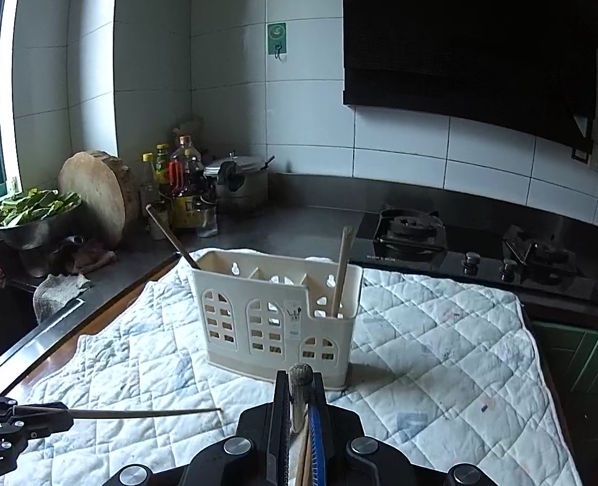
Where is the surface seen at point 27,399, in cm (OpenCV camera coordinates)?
(-39.8, 20.5, 32.3)

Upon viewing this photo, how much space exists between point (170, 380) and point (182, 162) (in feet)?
2.352

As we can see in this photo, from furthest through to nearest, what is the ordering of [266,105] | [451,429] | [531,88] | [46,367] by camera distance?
[266,105]
[531,88]
[46,367]
[451,429]

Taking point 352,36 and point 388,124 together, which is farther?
point 388,124

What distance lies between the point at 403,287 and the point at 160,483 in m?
0.606

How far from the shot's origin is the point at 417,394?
367mm

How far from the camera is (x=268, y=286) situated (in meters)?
0.342

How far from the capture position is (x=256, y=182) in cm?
111.3

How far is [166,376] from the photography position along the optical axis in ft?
1.289

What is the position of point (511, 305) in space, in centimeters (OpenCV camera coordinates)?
(42.1, 10.6, 55.7)

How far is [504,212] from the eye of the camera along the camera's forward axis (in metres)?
1.031

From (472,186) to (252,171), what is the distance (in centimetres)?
76.1

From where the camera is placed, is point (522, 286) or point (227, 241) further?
point (227, 241)

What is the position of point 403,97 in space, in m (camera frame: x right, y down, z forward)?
(0.333, -0.483, 0.980)

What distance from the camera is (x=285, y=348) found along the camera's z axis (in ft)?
1.214

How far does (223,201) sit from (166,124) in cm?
39.6

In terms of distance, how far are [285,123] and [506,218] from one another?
0.867 metres

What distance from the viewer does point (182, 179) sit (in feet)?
3.080

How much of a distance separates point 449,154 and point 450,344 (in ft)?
2.673

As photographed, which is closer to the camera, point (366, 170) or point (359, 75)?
point (359, 75)

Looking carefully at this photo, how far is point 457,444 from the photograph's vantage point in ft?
0.944

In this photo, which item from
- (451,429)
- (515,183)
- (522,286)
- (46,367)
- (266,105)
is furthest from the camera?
(266,105)

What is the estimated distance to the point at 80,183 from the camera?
2.678ft
